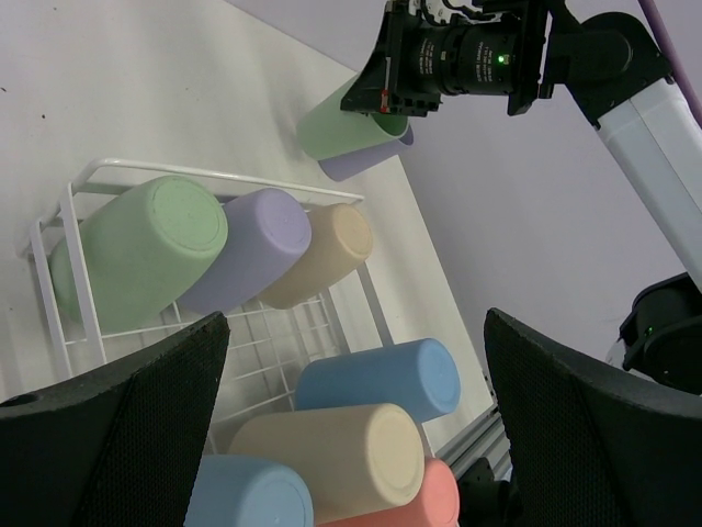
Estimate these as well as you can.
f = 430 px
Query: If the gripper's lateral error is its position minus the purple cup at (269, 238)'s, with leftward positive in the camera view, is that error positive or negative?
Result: negative
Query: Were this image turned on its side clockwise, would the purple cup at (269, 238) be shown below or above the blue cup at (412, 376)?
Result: above
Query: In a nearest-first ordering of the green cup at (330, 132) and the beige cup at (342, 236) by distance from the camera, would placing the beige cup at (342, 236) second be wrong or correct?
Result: wrong
